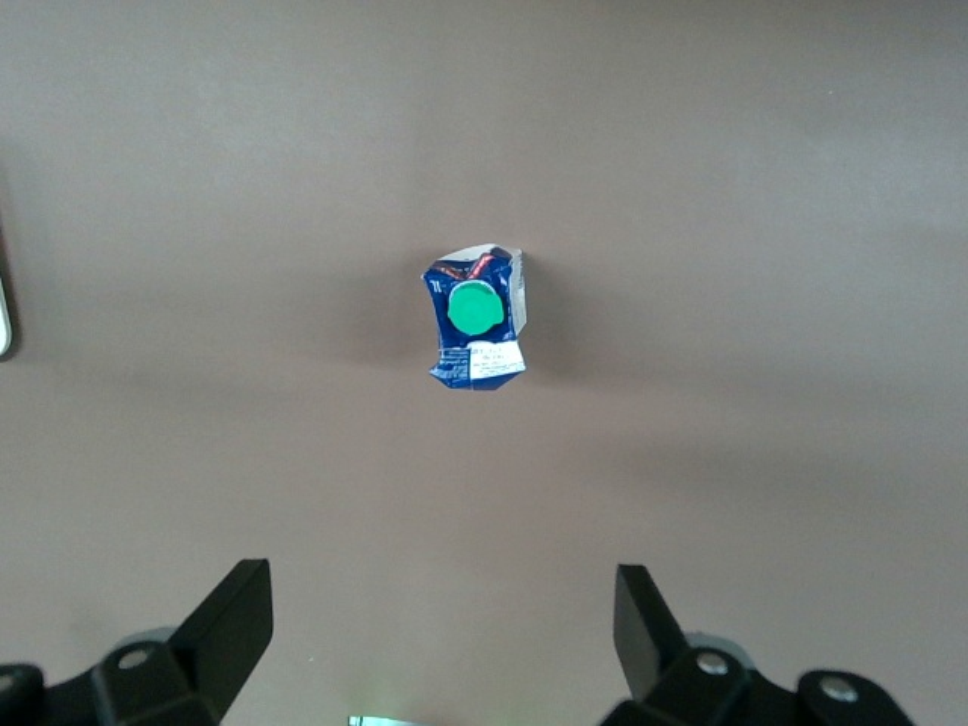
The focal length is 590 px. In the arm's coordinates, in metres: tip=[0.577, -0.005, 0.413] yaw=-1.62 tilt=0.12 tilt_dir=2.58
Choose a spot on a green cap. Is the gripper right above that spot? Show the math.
Green cap: at (475, 309)
Spot straight below the gripper: (487, 382)
Error right in the picture ≈ -0.006 m
Error up in the picture ≈ 0.049 m
Picture right, in the arm's axes = (cos(yaw), sin(yaw)) = (cos(-1.62), sin(-1.62)) = (-0.049, -0.999)
Picture up, in the arm's axes = (-sin(yaw), cos(yaw)) = (0.999, -0.049)
Move = error right × picture right + error up × picture up = -0.006 × (-0.049, -0.999) + 0.049 × (0.999, -0.049) = (0.049, 0.004) m
Target = tip + move = (0.577, -0.005) + (0.049, 0.004) = (0.626, -0.001) m
Length of the move = √(0.049² + 0.004²) = 0.049 m
Lined up (within 0.02 m)? 0.049 ≥ 0.02, so no
